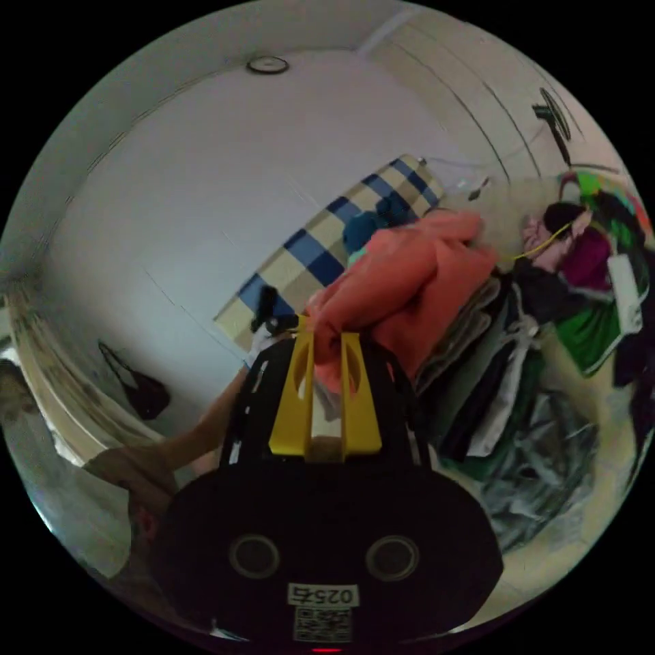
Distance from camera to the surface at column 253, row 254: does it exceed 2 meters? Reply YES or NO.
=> NO.
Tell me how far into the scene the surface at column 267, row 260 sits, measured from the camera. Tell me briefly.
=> 0.969 meters or so.
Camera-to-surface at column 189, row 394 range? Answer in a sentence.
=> The surface at column 189, row 394 sits about 1.002 meters away.
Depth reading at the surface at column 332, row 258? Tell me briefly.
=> Depth: 1.028 meters.
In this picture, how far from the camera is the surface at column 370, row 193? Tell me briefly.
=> Looks like 1.056 meters.
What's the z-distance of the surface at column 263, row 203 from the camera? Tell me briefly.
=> 0.940 meters.
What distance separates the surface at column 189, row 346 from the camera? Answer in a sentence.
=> I'd say 0.953 meters.
